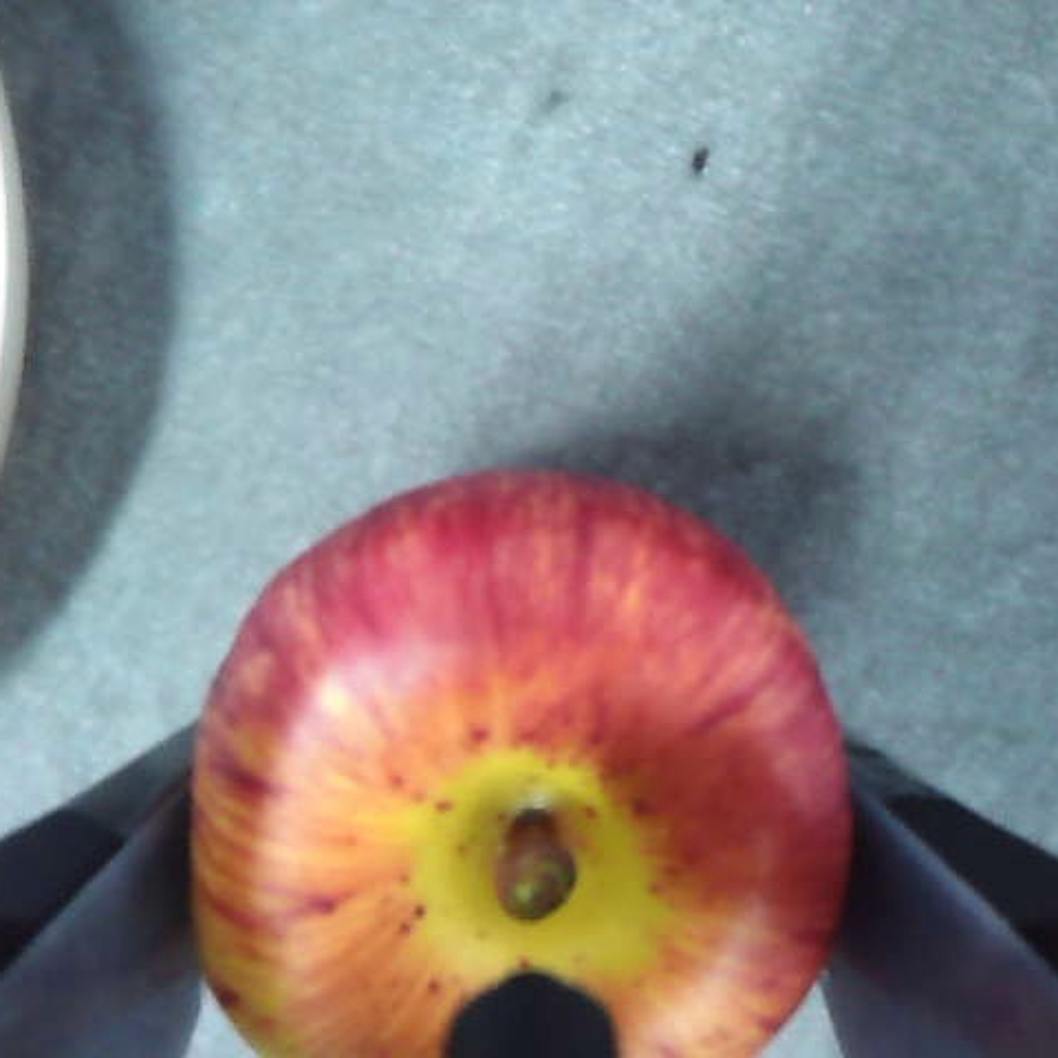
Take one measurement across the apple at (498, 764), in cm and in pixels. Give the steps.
Real size ≈ 6.6 cm
Endpoints: (197, 764), (845, 764)
Size in pixels = 845 - 197 = 648 px
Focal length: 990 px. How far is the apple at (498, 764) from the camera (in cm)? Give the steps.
Distance = focal length × real size / size in pixels = 990 × 6.6 / 648 = 10.1 cm
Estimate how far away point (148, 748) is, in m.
0.112
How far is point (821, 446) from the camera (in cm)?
15.0
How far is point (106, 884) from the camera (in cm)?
9.9
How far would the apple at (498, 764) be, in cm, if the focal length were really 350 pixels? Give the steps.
Distance = focal length × real size / size in pixels = 350 × 6.6 / 648 = 3.6 cm
